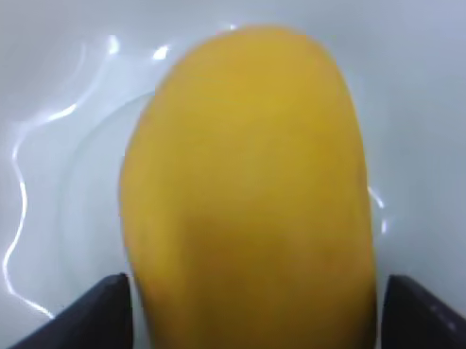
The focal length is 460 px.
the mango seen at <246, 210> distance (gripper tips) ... 4.1 centimetres
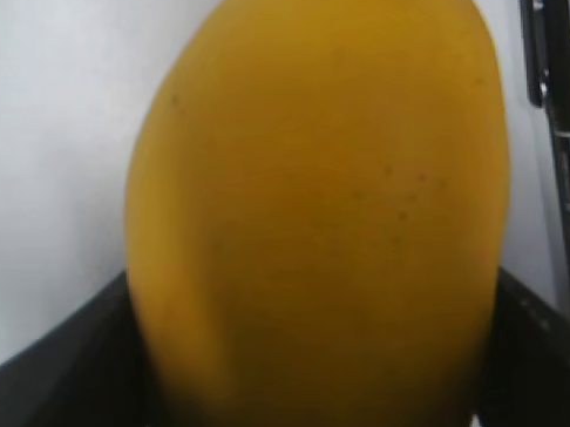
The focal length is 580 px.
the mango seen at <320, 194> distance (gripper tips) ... 5.2 centimetres
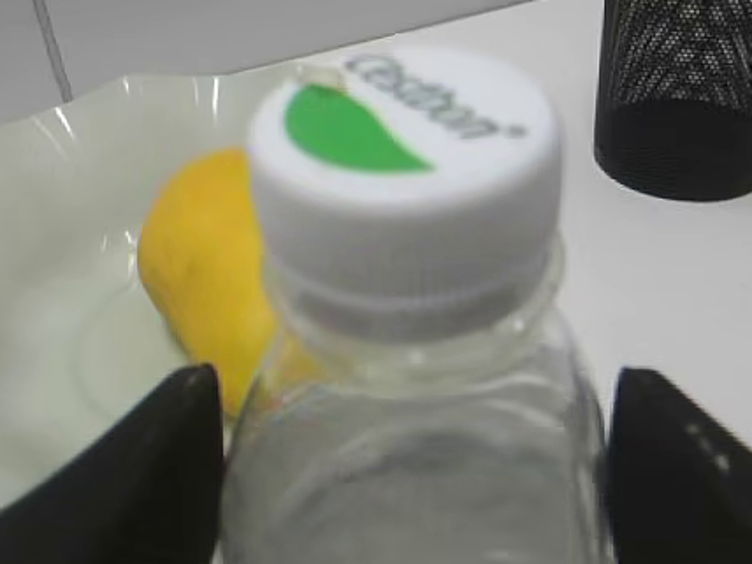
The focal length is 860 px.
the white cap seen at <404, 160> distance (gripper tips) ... 5.7 centimetres
